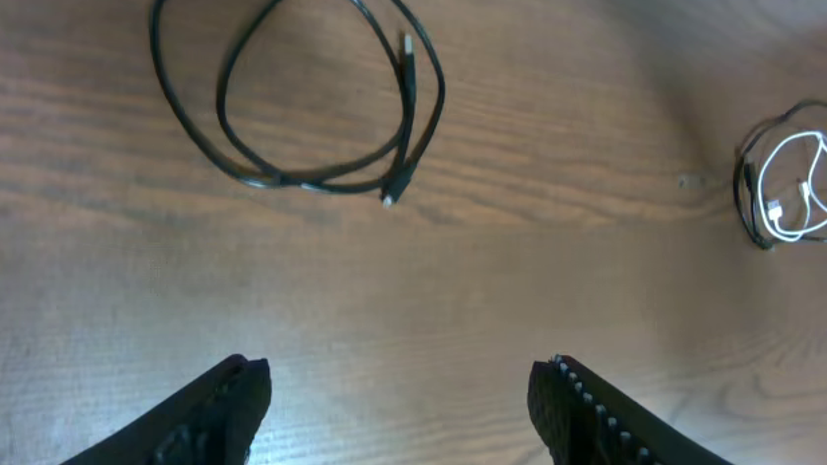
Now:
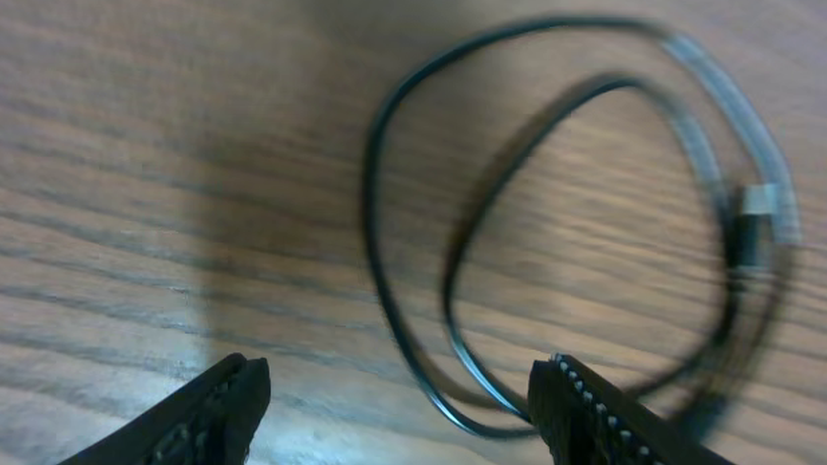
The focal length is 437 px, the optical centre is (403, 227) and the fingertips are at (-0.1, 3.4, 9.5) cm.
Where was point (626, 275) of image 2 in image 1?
[339, 98]
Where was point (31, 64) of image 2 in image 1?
out of view
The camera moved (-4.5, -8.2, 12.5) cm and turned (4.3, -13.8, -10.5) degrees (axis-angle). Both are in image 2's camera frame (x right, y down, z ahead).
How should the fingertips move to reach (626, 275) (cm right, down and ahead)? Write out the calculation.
Same point in image 1: (339, 98)
Lens distortion: small
Corrected for the turn = (339, 98) rotated by (-4.3, 13.8, 10.5) degrees = (466, 133)
Shift in x = 466 − 626 = -160 px
Pixels from centre = 466 − 403 = 63 px
Depth = (focal length × move right − pixels from centre × move ahead) ÷ shift = (437 × (-4.5) − 63 × 12.5) ÷ (-160) = (-1966.5 − 787.5) ÷ (-160) = -2754 ÷ (-160) = 17.2 cm
Right of the camera = (x − centre x) × depth ÷ focal length = (626 − 403) × 17.2 ÷ 437 = 8.8 cm
Down from the camera = (y − centre y) × depth ÷ focal length = (275 − 227) × 17.2 ÷ 437 = 1.9 cm
From the fingertips = (right, down, depth) − fingertips = (8.8, 1.9, 17.2) − (-0.1, 3.4, 9.5) = (8.9, -1.5, 7.7) cm
If I closed now, would that point be between the fingertips? no
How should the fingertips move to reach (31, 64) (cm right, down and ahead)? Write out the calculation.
Same point in image 1: out of view, so can't triangulate
Estimated depth ≈ 12.1 cm
Right of the camera ≈ -10.5 cm
Down from the camera ≈ -4.6 cm
From the fingertips = (right, down, depth) − fingertips = (-10.5, -4.6, 12.1) − (-0.1, 3.4, 9.5) = (-10.4, -8.0, 2.6) cm
If I closed now, would that point be between the fingertips? no
